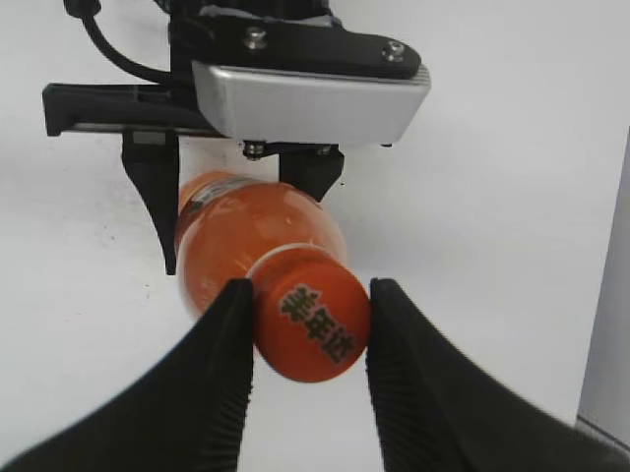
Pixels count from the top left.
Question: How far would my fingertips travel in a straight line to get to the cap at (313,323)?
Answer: I'd put it at 12 mm.

